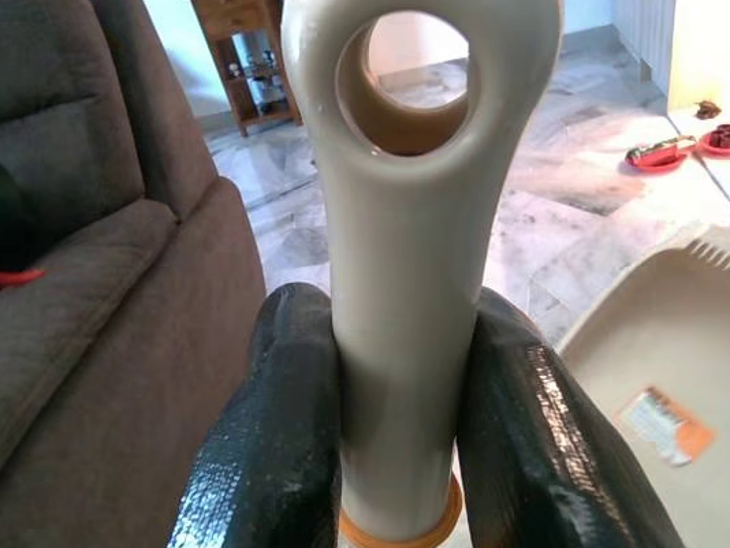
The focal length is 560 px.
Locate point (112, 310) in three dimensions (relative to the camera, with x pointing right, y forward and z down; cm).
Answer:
(-35.2, 76.9, 5.1)

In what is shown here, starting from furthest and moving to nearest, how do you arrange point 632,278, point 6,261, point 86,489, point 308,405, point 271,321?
point 6,261
point 86,489
point 632,278
point 271,321
point 308,405

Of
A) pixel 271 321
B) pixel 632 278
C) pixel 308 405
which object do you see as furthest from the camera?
pixel 632 278

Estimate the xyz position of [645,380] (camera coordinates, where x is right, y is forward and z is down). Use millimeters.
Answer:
(272, 546, 104)

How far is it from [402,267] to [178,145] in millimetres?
988

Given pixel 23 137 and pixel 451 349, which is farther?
pixel 23 137

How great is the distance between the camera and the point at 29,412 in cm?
59.0

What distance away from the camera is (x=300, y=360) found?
2.87 inches

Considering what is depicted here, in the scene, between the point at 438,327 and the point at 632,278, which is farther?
the point at 632,278

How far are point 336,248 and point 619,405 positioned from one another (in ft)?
1.817

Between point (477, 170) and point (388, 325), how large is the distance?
2.3cm

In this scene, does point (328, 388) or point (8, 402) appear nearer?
point (328, 388)

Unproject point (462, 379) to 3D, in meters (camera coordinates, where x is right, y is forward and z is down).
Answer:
(0.014, 0.083, 0.016)

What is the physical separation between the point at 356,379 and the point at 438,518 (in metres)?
0.042

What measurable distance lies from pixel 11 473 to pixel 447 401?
2.087 feet

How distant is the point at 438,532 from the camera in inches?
4.28

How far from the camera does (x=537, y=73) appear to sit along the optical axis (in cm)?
6.2

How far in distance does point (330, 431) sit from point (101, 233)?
0.868m

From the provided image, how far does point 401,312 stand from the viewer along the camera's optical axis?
71 mm

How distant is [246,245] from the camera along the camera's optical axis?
1.135 metres

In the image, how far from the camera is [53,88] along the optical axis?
0.825 m

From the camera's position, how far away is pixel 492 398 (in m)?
0.070

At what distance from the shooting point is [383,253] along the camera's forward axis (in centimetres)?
6.8
